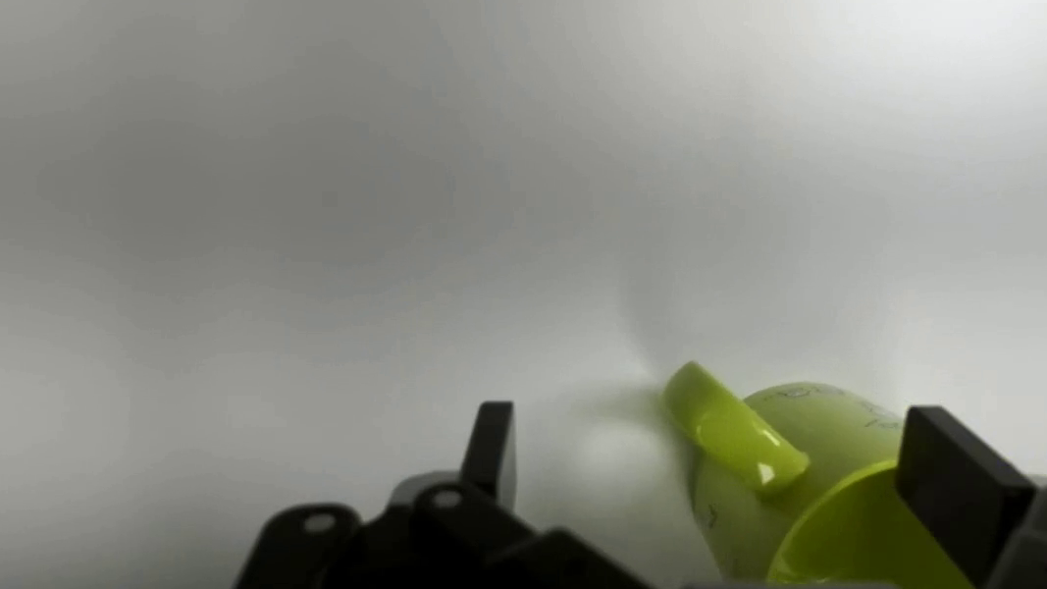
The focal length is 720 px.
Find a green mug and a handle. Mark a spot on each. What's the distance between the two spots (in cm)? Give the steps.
Green mug: pixel (802, 435), depth ≈ 22.5 cm
Handle: pixel (727, 430), depth ≈ 21.5 cm
Difference across the image ≈ 2.6 cm
Depth difference = 22.5 - 21.5 = 1.0 cm
Distance = √(difference across the image² + depth difference²) = √(2.6² + 1.0²) = 2.8 cm
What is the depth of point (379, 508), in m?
0.274
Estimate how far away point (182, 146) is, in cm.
24.9
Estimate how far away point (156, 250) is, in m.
0.254
